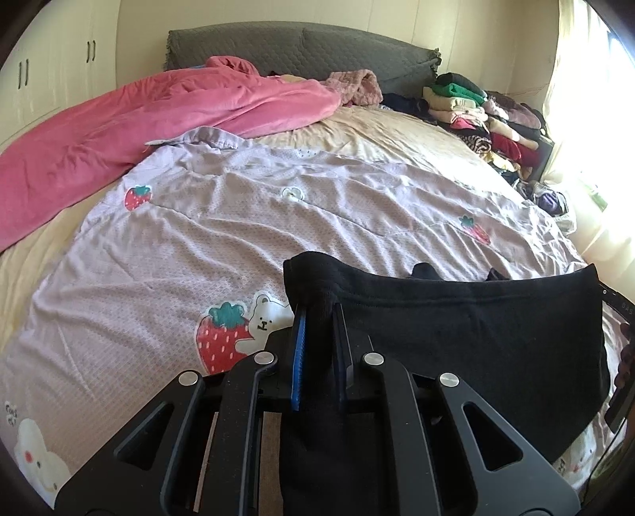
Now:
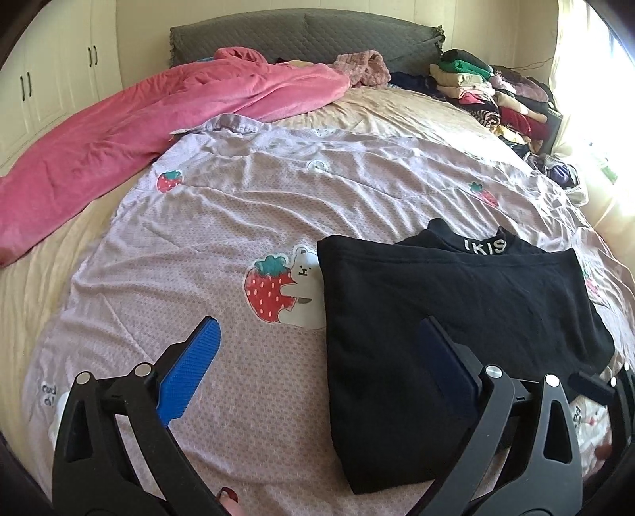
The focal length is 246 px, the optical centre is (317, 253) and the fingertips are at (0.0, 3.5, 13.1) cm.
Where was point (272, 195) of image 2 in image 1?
[239, 226]
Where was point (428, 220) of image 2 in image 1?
[414, 263]
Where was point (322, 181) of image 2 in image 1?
[296, 212]
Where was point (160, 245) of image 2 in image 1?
[116, 274]
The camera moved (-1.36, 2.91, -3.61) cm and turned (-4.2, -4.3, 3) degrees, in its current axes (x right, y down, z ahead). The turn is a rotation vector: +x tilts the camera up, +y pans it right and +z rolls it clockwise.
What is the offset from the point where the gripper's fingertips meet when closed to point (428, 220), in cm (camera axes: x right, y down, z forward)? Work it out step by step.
Same point in image 1: (414, 263)
Lens distortion: too large to triangulate
Depth ~ 30.5 cm
Right of the camera ~ 15.0 cm
Down from the camera ~ -4.5 cm
From the fingertips = (right, down, depth) - fingertips = (15.0, -4.5, 30.5) - (0.0, 3.5, 13.1) = (15.0, -8.0, 17.4) cm
Between the fingers? no
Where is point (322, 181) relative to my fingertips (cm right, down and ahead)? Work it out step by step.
Same point in image 1: (296, 212)
Lens distortion: too large to triangulate
Depth ~ 33.7 cm
Right of the camera ~ 0.8 cm
Down from the camera ~ -10.2 cm
From the fingertips = (right, down, depth) - fingertips = (0.8, -10.2, 33.7) - (0.0, 3.5, 13.1) = (0.8, -13.7, 20.6) cm
Between the fingers? no
